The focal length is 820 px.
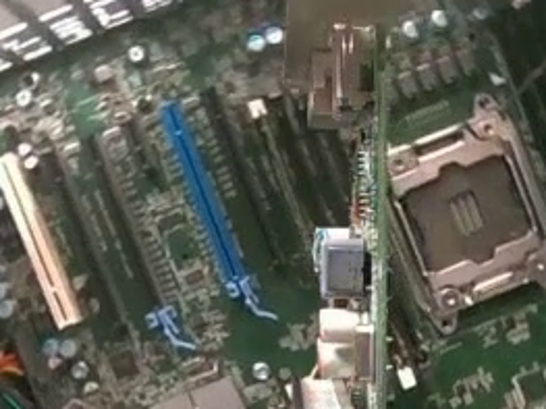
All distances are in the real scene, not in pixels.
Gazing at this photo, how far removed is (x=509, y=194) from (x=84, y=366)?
224 mm

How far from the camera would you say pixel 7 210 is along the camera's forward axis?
398 millimetres

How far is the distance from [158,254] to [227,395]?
7.6cm

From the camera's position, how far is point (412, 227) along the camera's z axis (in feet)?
1.299

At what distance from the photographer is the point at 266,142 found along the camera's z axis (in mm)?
396

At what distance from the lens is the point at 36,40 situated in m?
0.380

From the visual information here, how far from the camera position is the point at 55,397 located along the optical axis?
388mm

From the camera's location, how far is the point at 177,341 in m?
0.384

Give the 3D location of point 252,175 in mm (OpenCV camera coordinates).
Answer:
(-10, -13, 399)

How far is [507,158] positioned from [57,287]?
0.734 feet

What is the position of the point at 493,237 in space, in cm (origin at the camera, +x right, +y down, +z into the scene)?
(10.7, 1.6, 39.6)

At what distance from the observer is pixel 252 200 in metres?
0.394

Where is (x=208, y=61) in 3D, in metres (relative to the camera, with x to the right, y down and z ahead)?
(-0.031, -0.069, 0.406)

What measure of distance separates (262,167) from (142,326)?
0.097 m

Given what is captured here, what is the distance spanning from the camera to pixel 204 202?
392mm

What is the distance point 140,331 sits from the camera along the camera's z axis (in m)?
0.397
